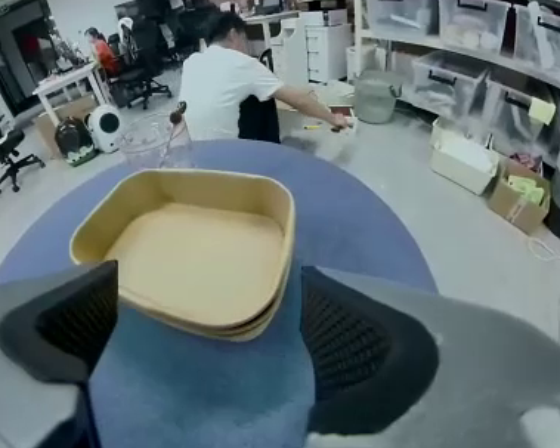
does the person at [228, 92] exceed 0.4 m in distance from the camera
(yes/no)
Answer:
Yes
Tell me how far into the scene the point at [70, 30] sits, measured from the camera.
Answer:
Around 1.92 m
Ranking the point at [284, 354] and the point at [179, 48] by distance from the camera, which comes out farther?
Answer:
The point at [179, 48]
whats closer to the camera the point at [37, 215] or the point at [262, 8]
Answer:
The point at [37, 215]
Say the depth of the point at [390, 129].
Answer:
Around 1.49 m
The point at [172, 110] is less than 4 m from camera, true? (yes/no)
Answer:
Yes
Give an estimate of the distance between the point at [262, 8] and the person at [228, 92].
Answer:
Around 2.38 m
